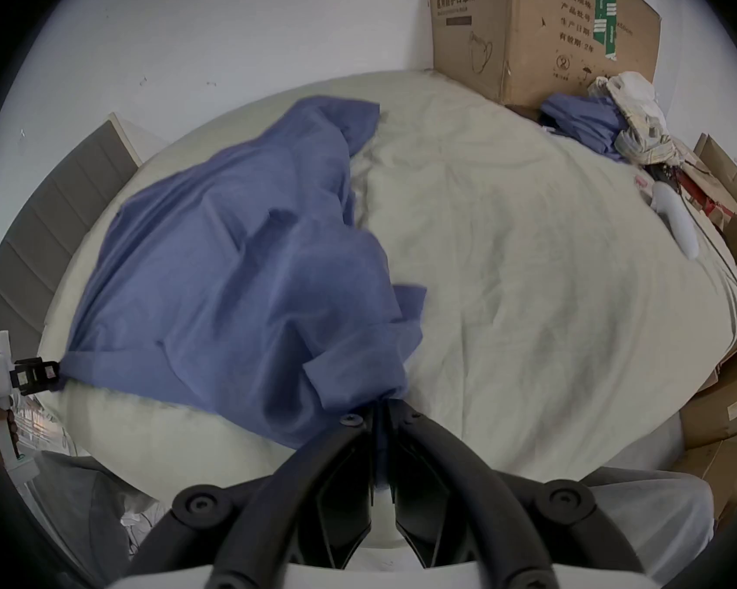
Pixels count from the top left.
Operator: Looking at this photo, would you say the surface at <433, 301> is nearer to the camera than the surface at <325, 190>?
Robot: yes
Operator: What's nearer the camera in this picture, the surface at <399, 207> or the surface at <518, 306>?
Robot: the surface at <518, 306>
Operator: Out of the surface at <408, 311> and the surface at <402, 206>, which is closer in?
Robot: the surface at <408, 311>
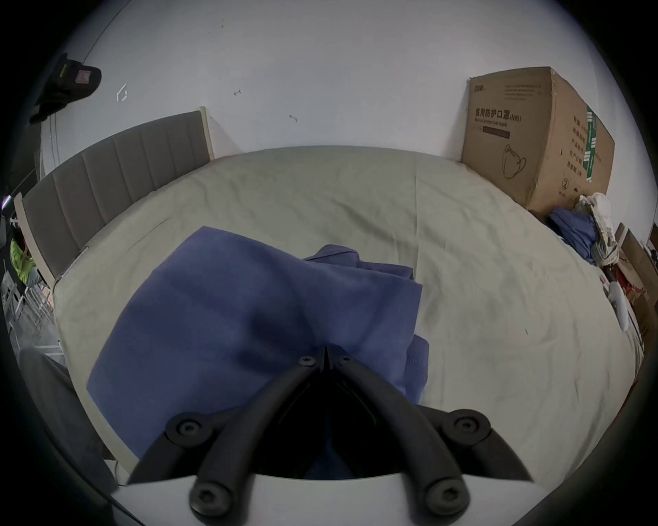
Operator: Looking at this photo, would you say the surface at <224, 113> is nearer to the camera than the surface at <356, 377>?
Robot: no
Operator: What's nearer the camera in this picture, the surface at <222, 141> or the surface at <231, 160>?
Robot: the surface at <231, 160>
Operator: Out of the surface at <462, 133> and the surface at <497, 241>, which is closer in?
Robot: the surface at <497, 241>
